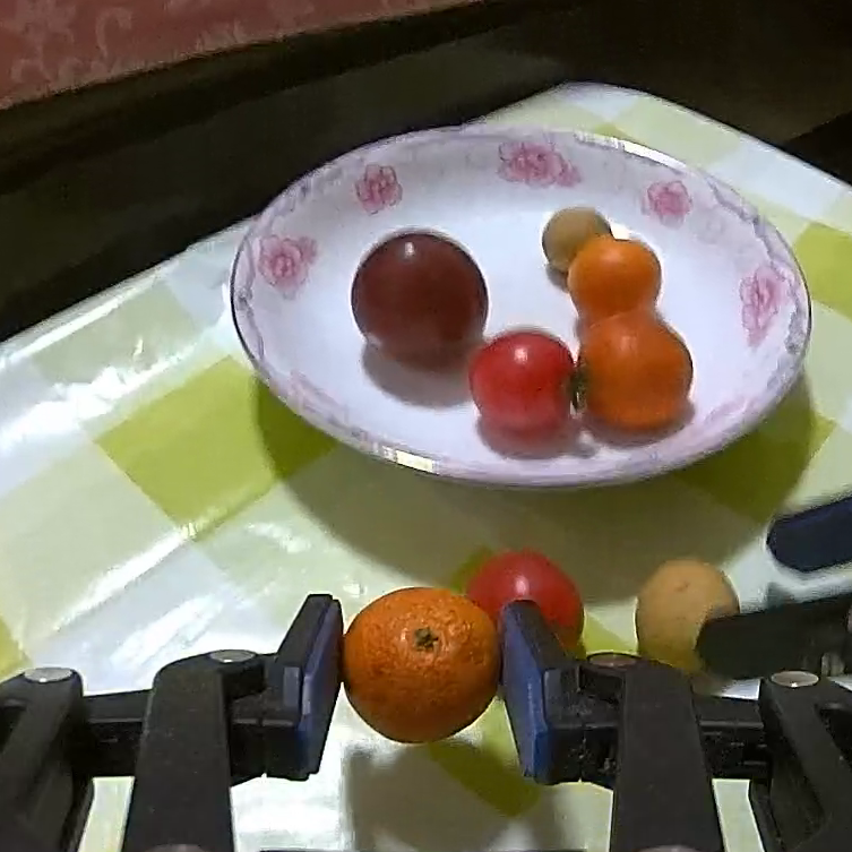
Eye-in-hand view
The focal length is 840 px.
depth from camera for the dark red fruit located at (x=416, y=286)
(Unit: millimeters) 242 millimeters
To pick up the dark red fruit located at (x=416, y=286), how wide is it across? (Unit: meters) 0.041 meters
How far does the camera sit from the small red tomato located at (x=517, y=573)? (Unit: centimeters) 18.8 centimeters
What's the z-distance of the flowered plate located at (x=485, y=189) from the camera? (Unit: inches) 12.6 inches
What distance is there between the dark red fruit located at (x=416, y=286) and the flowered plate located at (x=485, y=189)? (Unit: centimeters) 9.7 centimeters
